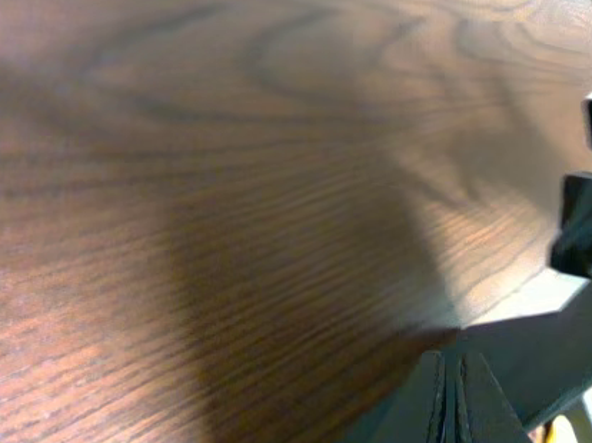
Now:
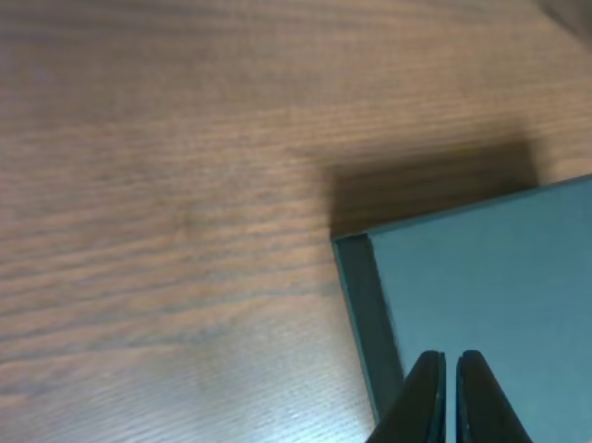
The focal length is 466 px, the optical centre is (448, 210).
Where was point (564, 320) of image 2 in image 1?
out of view
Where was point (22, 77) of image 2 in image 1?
out of view
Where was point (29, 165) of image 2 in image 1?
out of view
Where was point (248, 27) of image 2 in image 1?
[1, 212]
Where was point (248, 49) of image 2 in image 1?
[6, 252]
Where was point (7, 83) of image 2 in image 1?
out of view
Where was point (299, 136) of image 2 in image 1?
[134, 380]
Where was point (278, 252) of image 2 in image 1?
out of view
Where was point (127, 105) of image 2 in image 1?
out of view
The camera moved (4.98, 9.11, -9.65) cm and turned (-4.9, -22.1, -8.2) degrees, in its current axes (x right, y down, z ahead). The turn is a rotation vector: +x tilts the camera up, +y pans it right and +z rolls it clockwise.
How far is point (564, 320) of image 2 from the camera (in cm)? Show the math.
Same point in image 1: out of view, so can't triangulate
Depth by eye ≈ 32.1 cm
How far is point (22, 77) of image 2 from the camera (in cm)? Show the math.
Same point in image 1: out of view, so can't triangulate
Depth by eye ≈ 25.7 cm
